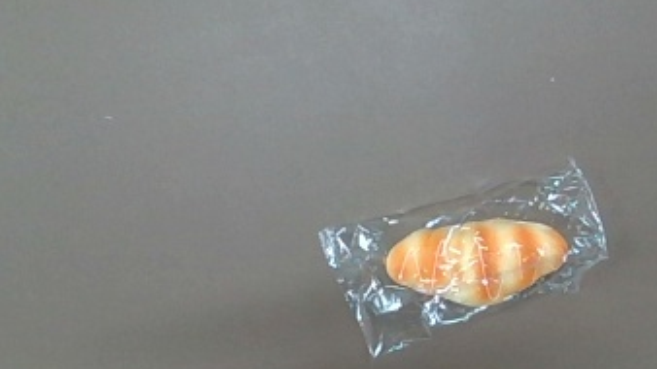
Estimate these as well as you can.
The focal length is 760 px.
1. How wide is the wrapped bread roll where the fingers would close on it? In metres, please.
0.06 metres
2. Okay, and how long is the wrapped bread roll? In metres, please.
0.13 metres
3. Tell me the distance from the viewpoint to the wrapped bread roll. In metres, please.
0.56 metres
